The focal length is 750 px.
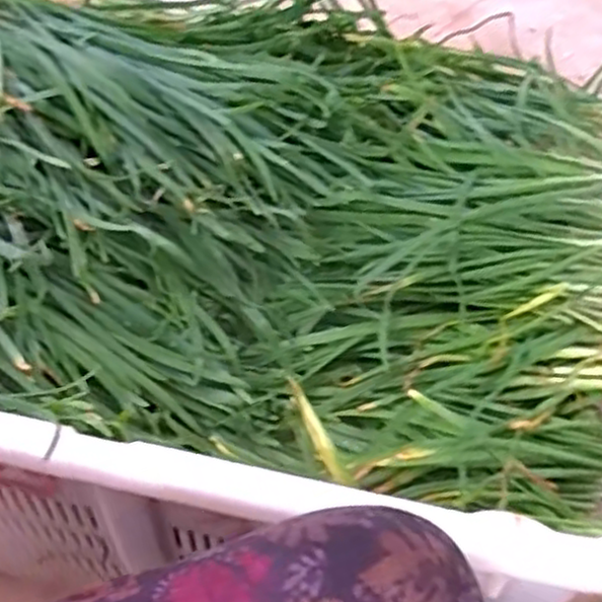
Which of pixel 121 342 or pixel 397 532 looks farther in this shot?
pixel 121 342

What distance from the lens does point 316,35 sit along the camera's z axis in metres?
0.673

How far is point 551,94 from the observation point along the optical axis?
0.627m

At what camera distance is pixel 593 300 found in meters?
0.509

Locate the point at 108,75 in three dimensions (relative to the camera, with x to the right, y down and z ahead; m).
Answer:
(-0.151, -0.177, 0.612)

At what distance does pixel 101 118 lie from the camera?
58.7 cm

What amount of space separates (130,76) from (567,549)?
474 millimetres

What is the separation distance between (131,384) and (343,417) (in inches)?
5.62

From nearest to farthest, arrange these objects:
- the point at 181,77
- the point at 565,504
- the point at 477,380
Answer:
the point at 565,504 < the point at 477,380 < the point at 181,77

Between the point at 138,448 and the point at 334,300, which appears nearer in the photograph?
the point at 138,448

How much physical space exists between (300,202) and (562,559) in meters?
0.318

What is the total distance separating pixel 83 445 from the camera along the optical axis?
1.386ft

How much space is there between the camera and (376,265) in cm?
54.9

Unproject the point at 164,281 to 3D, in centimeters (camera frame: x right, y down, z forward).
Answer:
(-9.3, -1.3, 52.1)

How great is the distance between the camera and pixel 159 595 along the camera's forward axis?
1.131ft

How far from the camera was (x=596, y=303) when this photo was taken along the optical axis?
20.04 inches

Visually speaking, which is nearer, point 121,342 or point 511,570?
point 511,570

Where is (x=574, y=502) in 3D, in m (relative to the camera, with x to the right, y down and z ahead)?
(0.169, 0.125, 0.446)

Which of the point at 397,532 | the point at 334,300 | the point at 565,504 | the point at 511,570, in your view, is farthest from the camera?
the point at 334,300

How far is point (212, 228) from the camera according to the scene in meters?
0.553

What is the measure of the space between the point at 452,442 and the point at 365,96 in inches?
11.76

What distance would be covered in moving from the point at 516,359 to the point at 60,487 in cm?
31.9

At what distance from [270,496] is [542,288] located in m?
0.238
